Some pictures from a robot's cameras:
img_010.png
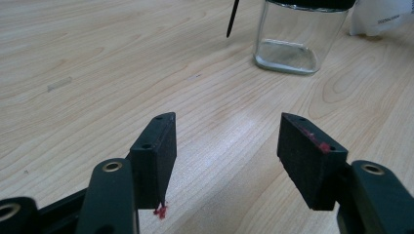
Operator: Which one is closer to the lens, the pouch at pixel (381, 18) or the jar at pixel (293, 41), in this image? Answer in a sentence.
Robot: Measured from the camera, the closer of the pouch at pixel (381, 18) and the jar at pixel (293, 41) is the jar.
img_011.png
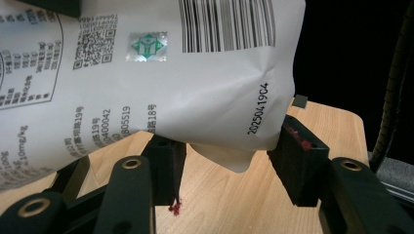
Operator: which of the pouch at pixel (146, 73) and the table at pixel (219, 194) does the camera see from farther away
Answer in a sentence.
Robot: Depth comparison of the pouch at pixel (146, 73) and the table at pixel (219, 194): the farther is the table.
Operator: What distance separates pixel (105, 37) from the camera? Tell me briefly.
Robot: The picture puts pixel (105, 37) at a depth of 6.4 centimeters.
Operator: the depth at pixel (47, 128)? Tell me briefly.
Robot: The depth of pixel (47, 128) is 7.0 centimeters.
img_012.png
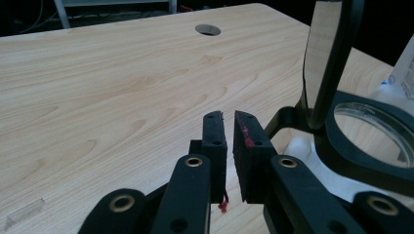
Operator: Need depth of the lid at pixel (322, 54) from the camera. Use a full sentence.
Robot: The distance between the camera and the lid at pixel (322, 54) comes out to 10.6 centimeters.
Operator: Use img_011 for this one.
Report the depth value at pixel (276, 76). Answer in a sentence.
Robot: Seen from the camera, pixel (276, 76) lies at a depth of 6.3 centimeters.
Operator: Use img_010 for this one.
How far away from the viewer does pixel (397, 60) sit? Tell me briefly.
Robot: Pixel (397, 60) sits 25.2 centimeters from the camera.
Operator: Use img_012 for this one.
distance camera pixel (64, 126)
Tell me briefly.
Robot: Pixel (64, 126) appears at a camera distance of 20.4 centimeters.
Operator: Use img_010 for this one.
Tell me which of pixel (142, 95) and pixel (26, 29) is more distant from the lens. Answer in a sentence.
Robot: Seen from the camera, of pixel (142, 95) and pixel (26, 29) the further one is pixel (26, 29).
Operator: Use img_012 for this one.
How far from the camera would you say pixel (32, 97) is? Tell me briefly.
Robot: Pixel (32, 97) appears at a camera distance of 22.4 centimeters.
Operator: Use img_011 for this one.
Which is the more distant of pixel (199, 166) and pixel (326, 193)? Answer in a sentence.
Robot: Between pixel (199, 166) and pixel (326, 193), the object deeper in the scene is pixel (199, 166).
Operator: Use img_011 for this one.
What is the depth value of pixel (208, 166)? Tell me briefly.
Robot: The picture puts pixel (208, 166) at a depth of 22.9 centimeters.
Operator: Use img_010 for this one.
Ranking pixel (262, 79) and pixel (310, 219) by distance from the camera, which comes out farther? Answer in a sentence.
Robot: Out of pixel (262, 79) and pixel (310, 219), the one further from the camera is pixel (262, 79).
